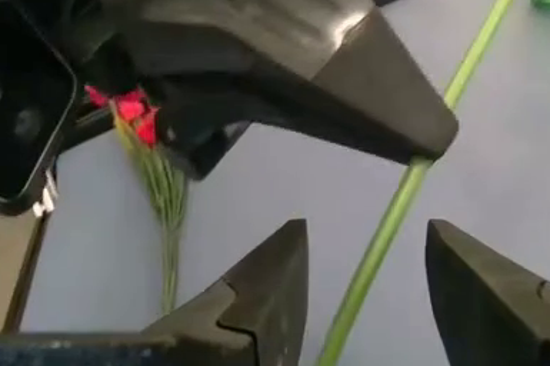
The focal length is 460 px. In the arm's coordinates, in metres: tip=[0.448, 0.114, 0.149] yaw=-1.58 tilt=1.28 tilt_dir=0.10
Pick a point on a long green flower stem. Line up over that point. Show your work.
Long green flower stem: at (412, 179)
Spot straight below the gripper: below the picture
Offset right in the picture ≈ 0.012 m
Offset up in the picture ≈ 0.014 m
Picture right, in the arm's axes = (cos(yaw), sin(yaw)) = (cos(-1.58), sin(-1.58)) = (-0.009, -1.000)
Picture up, in the arm's axes = (-sin(yaw), cos(yaw)) = (1.000, -0.009)
Move = offset right * picture right + offset up * picture up = 0.012 * (-0.009, -1.000) + 0.014 * (1.000, -0.009) = (0.014, -0.012) m
Goal = tip + move = (0.448, 0.114) + (0.014, -0.012) = (0.462, 0.102) m
Distance to move = sqrt(0.014^2 + (-0.012)^2) = 0.018 m
Already lined up (within 0.02 m)? 0.018 < 0.02, so yes
